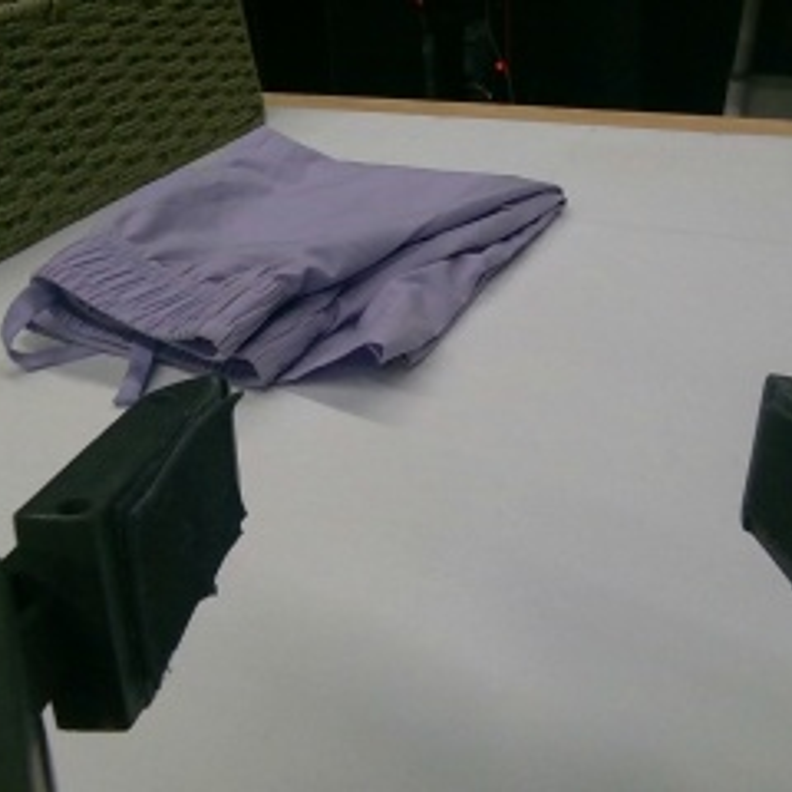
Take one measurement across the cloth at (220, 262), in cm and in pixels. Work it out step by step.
Real span ≈ 24.1 cm
Endpoints: (32, 284), (550, 224)
Apparent span = sqrt((550 - 32)^2 + (284 - 224)^2) = 521 px
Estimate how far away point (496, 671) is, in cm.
17.7
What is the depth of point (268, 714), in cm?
17.3
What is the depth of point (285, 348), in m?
0.28
